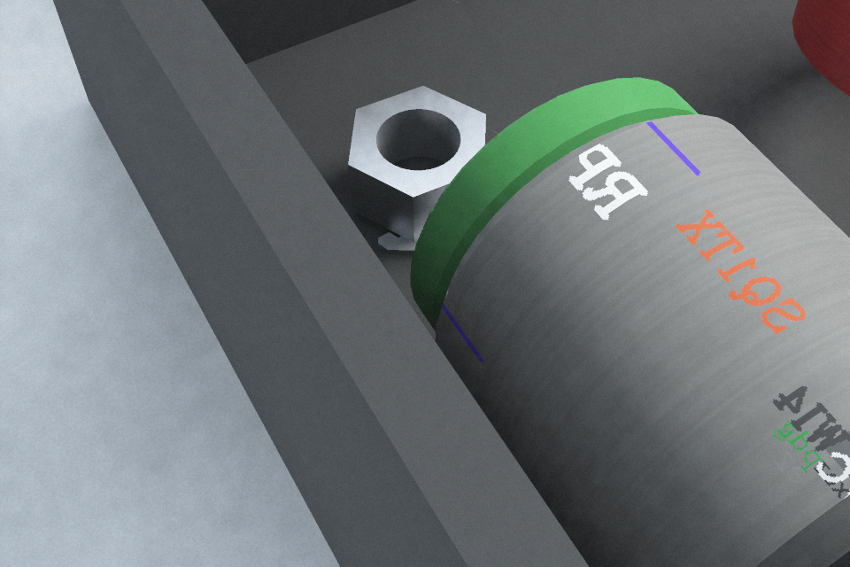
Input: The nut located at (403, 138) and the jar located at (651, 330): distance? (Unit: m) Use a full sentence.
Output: From the nut located at (403, 138) to the jar located at (651, 330) it is 0.147m.
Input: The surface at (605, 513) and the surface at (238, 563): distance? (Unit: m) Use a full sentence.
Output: From the surface at (605, 513) to the surface at (238, 563) it is 0.103m.
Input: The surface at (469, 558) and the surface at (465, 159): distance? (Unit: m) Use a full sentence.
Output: From the surface at (469, 558) to the surface at (465, 159) it is 0.183m.
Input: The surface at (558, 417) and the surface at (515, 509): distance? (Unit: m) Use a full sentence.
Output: From the surface at (558, 417) to the surface at (515, 509) it is 0.069m.
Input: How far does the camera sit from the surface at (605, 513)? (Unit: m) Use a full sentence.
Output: The photo places the surface at (605, 513) at a depth of 0.200m.
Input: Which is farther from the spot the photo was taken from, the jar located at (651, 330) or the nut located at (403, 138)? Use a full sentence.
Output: From the camera's viewpoint, the farther of the jar located at (651, 330) and the nut located at (403, 138) is the nut.
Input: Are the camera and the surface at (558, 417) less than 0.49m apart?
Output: Yep
